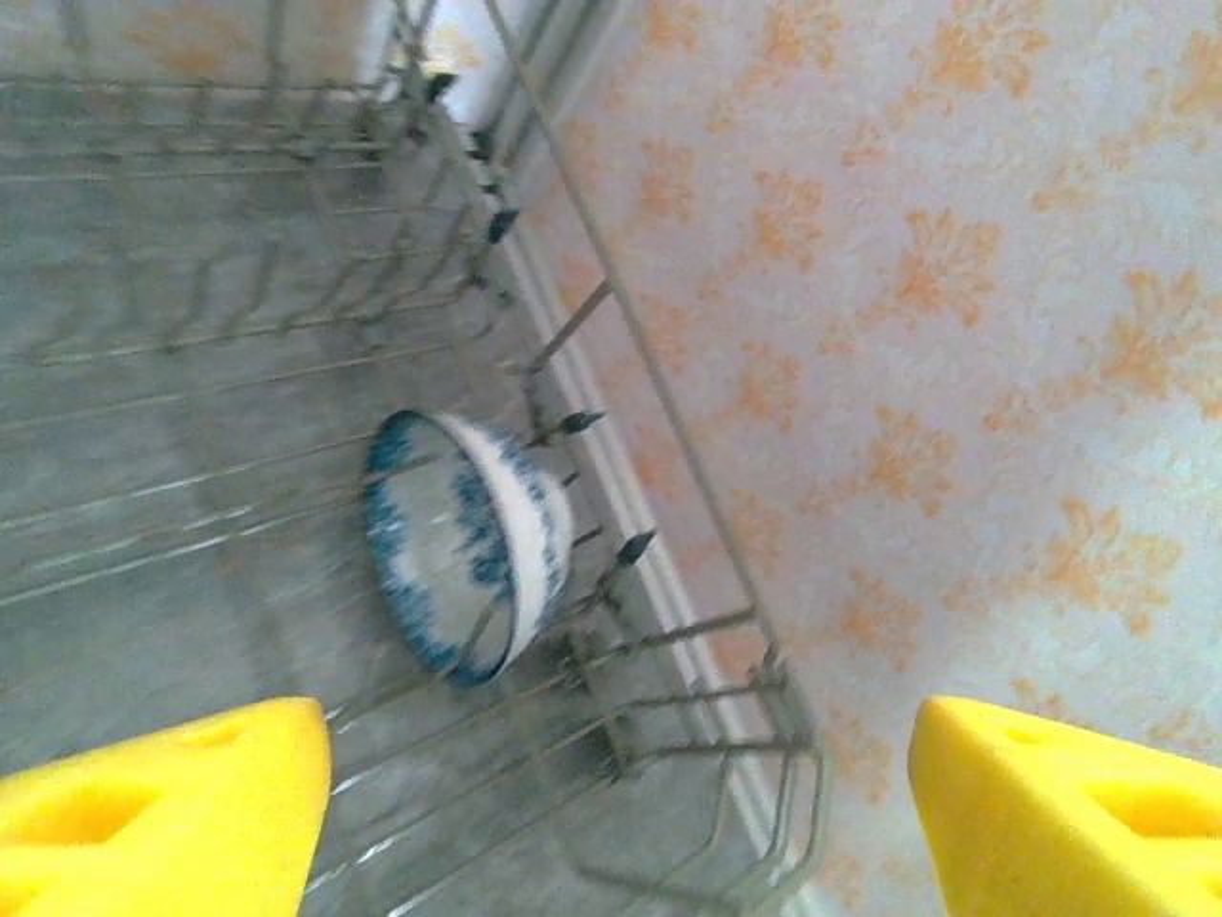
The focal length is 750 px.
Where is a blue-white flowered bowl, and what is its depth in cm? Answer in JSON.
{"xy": [468, 530], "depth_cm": 35.7}
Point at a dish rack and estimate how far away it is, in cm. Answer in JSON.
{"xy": [252, 272], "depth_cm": 40.6}
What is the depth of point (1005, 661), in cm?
35.1
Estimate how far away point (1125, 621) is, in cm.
30.4
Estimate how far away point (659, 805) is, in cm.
40.8
